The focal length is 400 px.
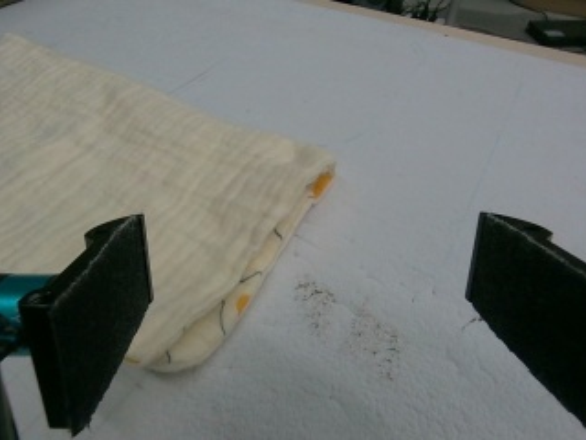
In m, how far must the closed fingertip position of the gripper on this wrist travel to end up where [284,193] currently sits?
0.097

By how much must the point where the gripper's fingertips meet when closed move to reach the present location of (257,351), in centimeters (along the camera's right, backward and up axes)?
(-1.5, -3.9, -4.4)

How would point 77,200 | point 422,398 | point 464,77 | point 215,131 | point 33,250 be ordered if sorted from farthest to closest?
1. point 464,77
2. point 215,131
3. point 77,200
4. point 33,250
5. point 422,398

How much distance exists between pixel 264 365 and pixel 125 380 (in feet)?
0.168

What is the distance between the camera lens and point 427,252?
18.7 cm

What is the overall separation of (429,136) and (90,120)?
0.216 metres

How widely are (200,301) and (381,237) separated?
0.089 m

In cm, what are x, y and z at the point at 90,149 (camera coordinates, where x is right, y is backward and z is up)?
(-12.2, -23.1, 4.2)

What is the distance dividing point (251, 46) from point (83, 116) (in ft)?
0.487

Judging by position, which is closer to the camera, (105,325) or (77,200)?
(105,325)

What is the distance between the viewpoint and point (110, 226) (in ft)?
0.289

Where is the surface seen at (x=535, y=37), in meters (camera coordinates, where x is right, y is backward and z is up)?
(1.093, -1.860, 0.824)

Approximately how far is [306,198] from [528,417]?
0.411ft

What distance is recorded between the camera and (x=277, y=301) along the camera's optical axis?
0.167 metres

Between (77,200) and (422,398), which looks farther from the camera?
(77,200)

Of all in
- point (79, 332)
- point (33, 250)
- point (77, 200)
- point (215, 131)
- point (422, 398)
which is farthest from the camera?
point (215, 131)

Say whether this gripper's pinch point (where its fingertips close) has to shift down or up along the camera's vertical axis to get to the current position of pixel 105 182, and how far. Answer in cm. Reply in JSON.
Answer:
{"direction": "up", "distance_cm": 2.7}

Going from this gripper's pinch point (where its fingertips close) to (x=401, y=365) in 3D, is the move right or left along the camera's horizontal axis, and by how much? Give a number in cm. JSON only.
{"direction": "right", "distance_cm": 3.9}

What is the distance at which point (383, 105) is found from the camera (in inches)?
10.62

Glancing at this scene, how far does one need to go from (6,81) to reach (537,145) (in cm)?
36.7

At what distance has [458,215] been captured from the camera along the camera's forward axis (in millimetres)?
203

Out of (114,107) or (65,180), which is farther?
(114,107)

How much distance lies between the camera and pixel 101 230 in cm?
8.7

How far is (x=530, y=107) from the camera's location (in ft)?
0.898

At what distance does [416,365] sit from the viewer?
0.493 ft

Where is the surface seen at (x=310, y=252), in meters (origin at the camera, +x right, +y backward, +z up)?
(0.008, -0.185, -0.015)

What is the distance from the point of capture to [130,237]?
91mm
